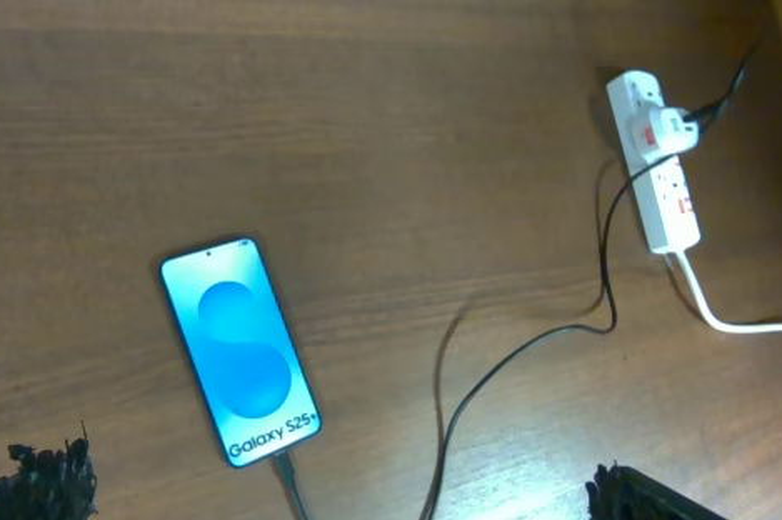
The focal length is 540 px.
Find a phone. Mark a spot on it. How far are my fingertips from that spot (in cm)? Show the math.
Where the fingertips would meet: at (347, 492), depth ≈ 9.5 cm
Phone: at (215, 280), depth ≈ 39.8 cm
Ahead = object depth − fingertip depth = 39.8 − 9.5 = 30.3 cm
Right of the fingertips ≈ -9.9 cm
Down from the fingertips ≈ -4.9 cm
Straight-line distance = √(ahead² + right² + down²) = √(30.3² + (-9.9)² + (-4.9)²) = 32.3 cm
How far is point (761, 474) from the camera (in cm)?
62.3
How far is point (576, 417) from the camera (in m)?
0.523
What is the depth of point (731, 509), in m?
0.594
